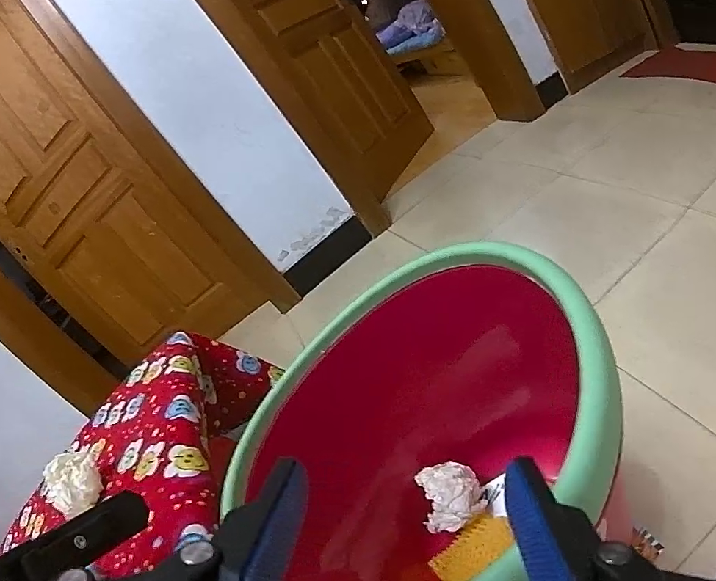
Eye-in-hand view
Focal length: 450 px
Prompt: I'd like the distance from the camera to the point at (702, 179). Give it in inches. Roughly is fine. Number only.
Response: 37

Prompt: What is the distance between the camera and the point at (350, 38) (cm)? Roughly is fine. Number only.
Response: 195

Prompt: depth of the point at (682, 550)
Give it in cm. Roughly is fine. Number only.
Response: 42

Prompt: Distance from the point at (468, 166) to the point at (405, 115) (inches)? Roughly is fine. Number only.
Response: 24

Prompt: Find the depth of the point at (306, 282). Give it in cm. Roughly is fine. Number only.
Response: 169

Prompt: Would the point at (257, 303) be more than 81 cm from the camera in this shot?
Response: Yes

